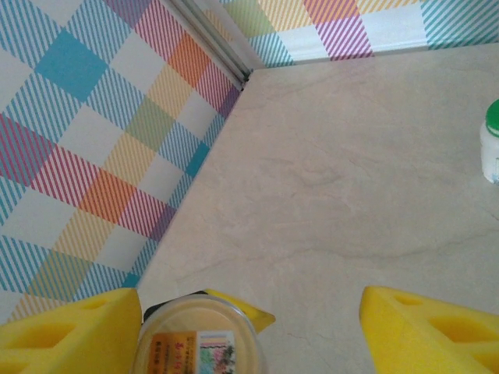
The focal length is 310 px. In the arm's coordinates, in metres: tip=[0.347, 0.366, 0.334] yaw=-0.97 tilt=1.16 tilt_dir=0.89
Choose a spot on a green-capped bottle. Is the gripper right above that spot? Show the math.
Green-capped bottle: pixel (491, 144)
Going straight down, the gripper lands at: (421, 372)
Gap right in the picture ~ 0.129 m
Gap up in the picture ~ 0.176 m
Picture right, in the arm's axes = (cos(yaw), sin(yaw)) = (cos(-0.97), sin(-0.97)) = (0.565, -0.825)
Picture up, in the arm's axes = (-sin(yaw), cos(yaw)) = (0.825, 0.565)
Move = gap right * picture right + gap up * picture up = 0.129 * (0.565, -0.825) + 0.176 * (0.825, 0.565) = (0.218, -0.007) m
Goal = tip + move = (0.347, 0.366) + (0.218, -0.007) = (0.565, 0.359) m
Length of the move = sqrt(0.218**2 + (-0.007)**2) = 0.218 m
Lined up (within 0.02 m)? 0.218 >= 0.02, so no
